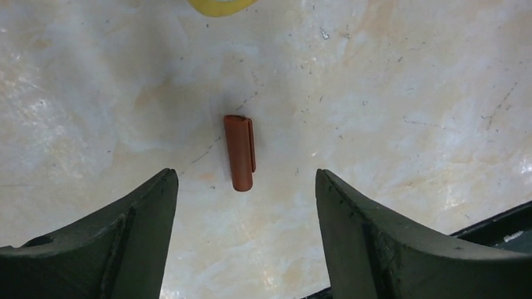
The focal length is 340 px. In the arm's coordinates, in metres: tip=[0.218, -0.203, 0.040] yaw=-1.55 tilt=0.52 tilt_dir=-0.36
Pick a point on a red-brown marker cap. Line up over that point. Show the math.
Red-brown marker cap: pixel (239, 151)
Spot straight below the gripper: (235, 155)
Error right in the picture ≈ 0.002 m
Error up in the picture ≈ 0.002 m
Picture right, in the arm's axes = (cos(yaw), sin(yaw)) = (cos(-1.55), sin(-1.55)) = (0.021, -1.000)
Picture up, in the arm's axes = (-sin(yaw), cos(yaw)) = (1.000, 0.021)
Move = error right × picture right + error up × picture up = 0.002 × (0.021, -1.000) + 0.002 × (1.000, 0.021) = (0.002, -0.002) m
Goal = tip + move = (0.218, -0.203) + (0.002, -0.002) = (0.220, -0.205) m
Length of the move = √(0.002² + (-0.002)²) = 0.003 m
Lined up before moving (within 0.02 m)? 0.003 < 0.02, so yes
